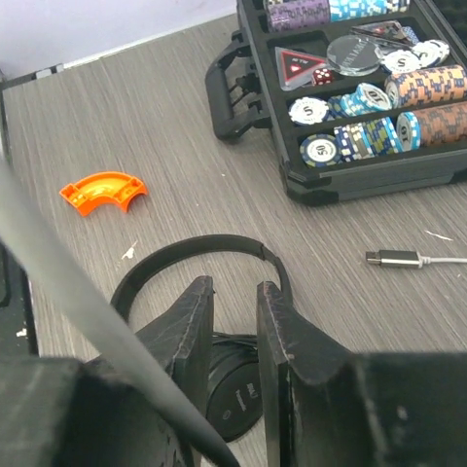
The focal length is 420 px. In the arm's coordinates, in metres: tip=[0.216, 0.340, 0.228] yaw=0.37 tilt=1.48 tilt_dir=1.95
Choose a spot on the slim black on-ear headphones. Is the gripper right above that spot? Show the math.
Slim black on-ear headphones: pixel (233, 403)
Spot straight below the gripper: (253, 417)
Gap right in the picture ≈ -0.013 m
Gap up in the picture ≈ 0.000 m
Picture right, in the arm's axes = (cos(yaw), sin(yaw)) = (cos(0.37), sin(0.37)) = (0.932, 0.362)
Picture up, in the arm's axes = (-sin(yaw), cos(yaw)) = (-0.362, 0.932)
Move = gap right × picture right + gap up × picture up = -0.013 × (0.932, 0.362) + 0.000 × (-0.362, 0.932) = (-0.012, -0.005) m
New position = tip + move = (0.216, 0.340) + (-0.012, -0.005) = (0.204, 0.335) m
Distance to move = √((-0.012)² + (-0.005)²) = 0.013 m
Lined up (within 0.02 m)? 0.013 < 0.02, so yes
